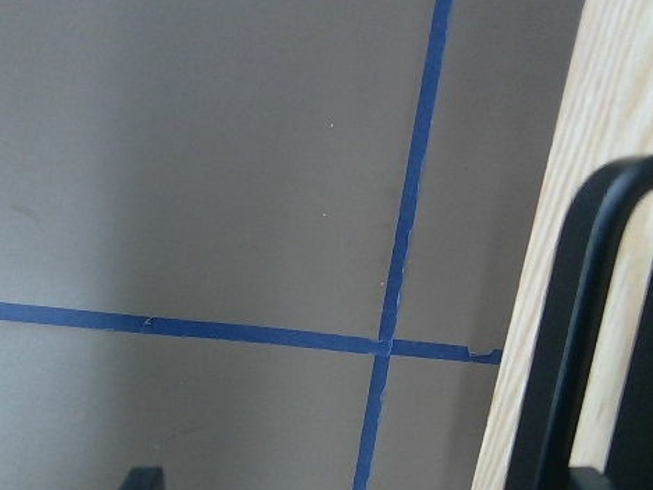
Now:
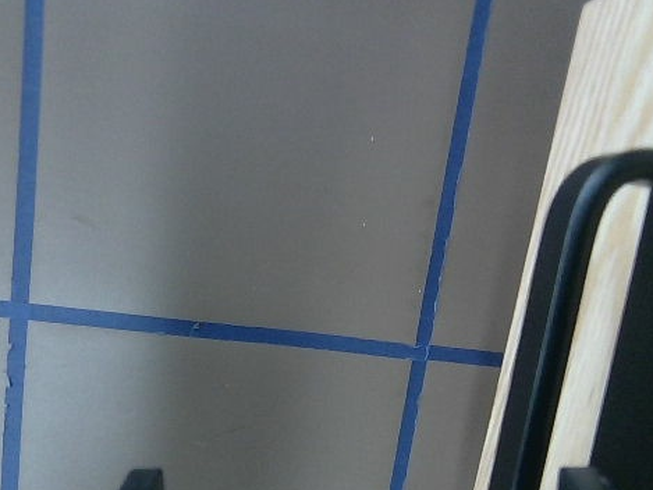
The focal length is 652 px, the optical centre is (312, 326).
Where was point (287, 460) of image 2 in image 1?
[246, 460]
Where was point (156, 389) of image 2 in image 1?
[106, 388]
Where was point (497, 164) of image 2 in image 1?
[460, 153]
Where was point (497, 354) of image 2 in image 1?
[462, 347]
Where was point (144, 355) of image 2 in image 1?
[92, 353]
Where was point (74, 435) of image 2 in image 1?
[19, 438]
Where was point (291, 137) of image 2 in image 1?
[245, 122]
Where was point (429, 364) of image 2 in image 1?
[392, 358]
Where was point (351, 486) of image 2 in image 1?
[313, 487]
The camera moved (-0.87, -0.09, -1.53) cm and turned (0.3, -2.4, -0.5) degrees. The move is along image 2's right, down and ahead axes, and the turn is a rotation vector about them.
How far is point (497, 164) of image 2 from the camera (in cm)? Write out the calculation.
Match in image 1: (460, 153)
Lens distortion: small
Corrected for the turn = (460, 153) rotated by (-0.3, 2.4, 0.5) degrees = (490, 156)
Shift in y = 156 - 164 = -8 px, too small to triangulate
Depth by eye ~ 38.1 cm
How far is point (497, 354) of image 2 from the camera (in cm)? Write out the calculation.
Match in image 1: (462, 347)
Lens distortion: small
Corrected for the turn = (462, 347) rotated by (-0.3, 2.4, 0.5) degrees = (491, 352)
Shift in x = 491 - 497 = -6 px, too small to triangulate
Depth by eye ~ 40.6 cm
